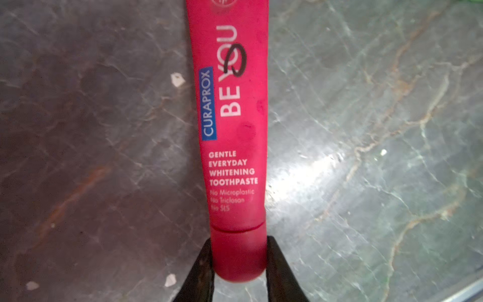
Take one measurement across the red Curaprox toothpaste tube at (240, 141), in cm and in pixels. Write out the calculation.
True size: about 3.3 cm
Edge pixels: (199, 141), (267, 141)
Size in pixels = 267 - 199 = 68 px
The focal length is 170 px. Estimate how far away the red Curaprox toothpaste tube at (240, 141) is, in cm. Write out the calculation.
Distance from the camera = focal length * true size / size in pixels = 170 * 3.3 / 68 = 8.2 cm
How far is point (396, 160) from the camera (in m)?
0.114
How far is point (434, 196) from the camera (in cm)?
12.0
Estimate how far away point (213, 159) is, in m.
0.080
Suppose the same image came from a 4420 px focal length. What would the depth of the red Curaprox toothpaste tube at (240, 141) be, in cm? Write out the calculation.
Distance from the camera = focal length * true size / size in pixels = 4420 * 3.3 / 68 = 214.5 cm
